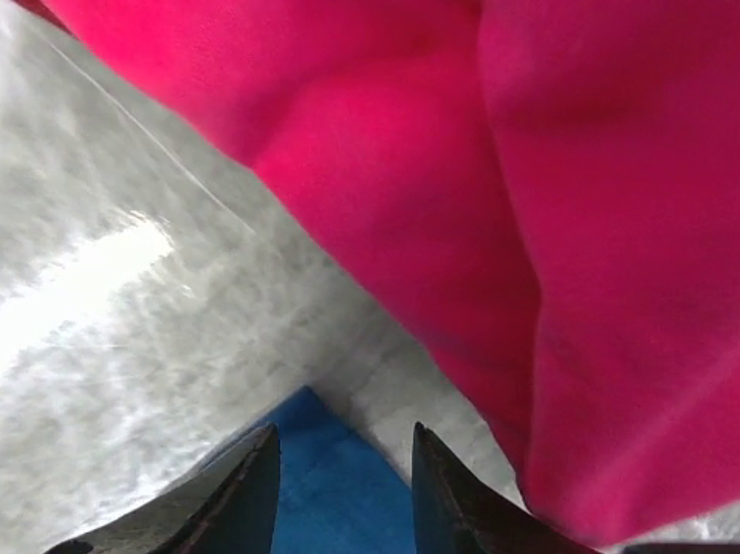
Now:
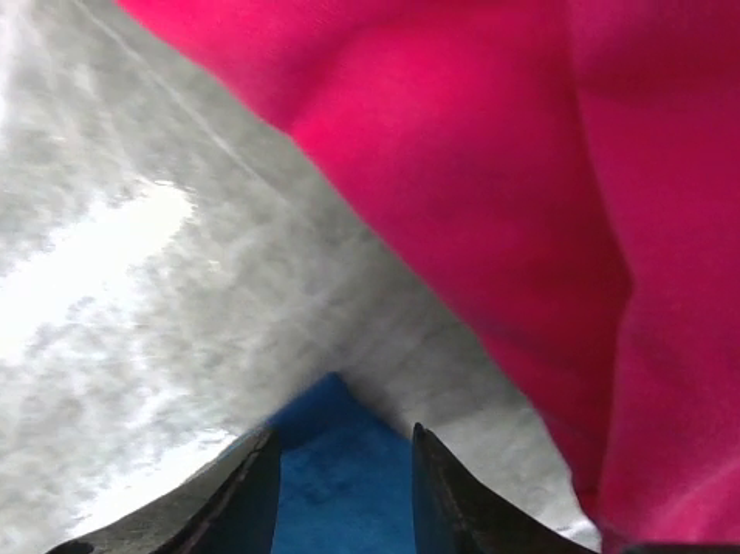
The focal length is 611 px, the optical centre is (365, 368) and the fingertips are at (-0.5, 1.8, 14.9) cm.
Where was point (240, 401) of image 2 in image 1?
[213, 418]
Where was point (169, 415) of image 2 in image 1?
[145, 432]
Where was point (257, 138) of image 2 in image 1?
[225, 173]
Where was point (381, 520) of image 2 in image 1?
[352, 528]
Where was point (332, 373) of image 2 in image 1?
[304, 387]
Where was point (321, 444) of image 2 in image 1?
[295, 455]
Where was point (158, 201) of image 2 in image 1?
[134, 232]
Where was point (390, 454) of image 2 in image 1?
[362, 463]
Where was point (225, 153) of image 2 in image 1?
[196, 187]
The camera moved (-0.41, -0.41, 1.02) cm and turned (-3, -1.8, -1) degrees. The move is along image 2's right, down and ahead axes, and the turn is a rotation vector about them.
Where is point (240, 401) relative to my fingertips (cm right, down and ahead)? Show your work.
Same point in image 1: (213, 418)
Lens distortion: small
Without the rotation = (213, 418) rotated by (3, 1.8, 1) degrees = (233, 383)
Disparity in y = 383 − 401 = -18 px
Pixels from centre = 383 − 368 = 15 px
Depth = (focal length × move down − pixels from centre × move ahead) / disparity = (611 × (-0.41) − 15 × 1.02) / (-18) = (-250.51 − 15.3) / (-18) = -265.81 / (-18) = 14.8 cm
Right of the camera = (x − centre x) × depth / focal length = (240 − 365) × 14.8 / 611 = -3.0 cm
Down from the camera = (y − centre y) × depth / focal length = (401 − 368) × 14.8 / 611 = 0.8 cm
From the fingertips = (right, down, depth) − fingertips = (-3.0, 0.8, 14.8) − (-0.5, 1.8, 14.9) = (-2.5, -1.0, -0.1) cm
Would closing now pinch that exact spot? maybe
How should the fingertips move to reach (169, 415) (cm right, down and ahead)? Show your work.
Same point in image 1: (145, 432)
Lens distortion: small
Without the rotation = (145, 432) rotated by (3, 1.8, 1) degrees = (166, 396)
Disparity in y = 396 − 415 = -19 px
Pixels from centre = 396 − 368 = 28 px
Depth = (focal length × move down − pixels from centre × move ahead) / disparity = (611 × (-0.41) − 28 × 1.02) / (-19) = (-250.51 − 28.56) / (-19) = -279.07 / (-19) = 14.7 cm
Right of the camera = (x − centre x) × depth / focal length = (169 − 365) × 14.7 / 611 = -4.7 cm
Down from the camera = (y − centre y) × depth / focal length = (415 − 368) × 14.7 / 611 = 1.1 cm
From the fingertips = (right, down, depth) − fingertips = (-4.7, 1.1, 14.7) − (-0.5, 1.8, 14.9) = (-4.2, -0.7, -0.2) cm
Would closing now pinch that exact spot? maybe
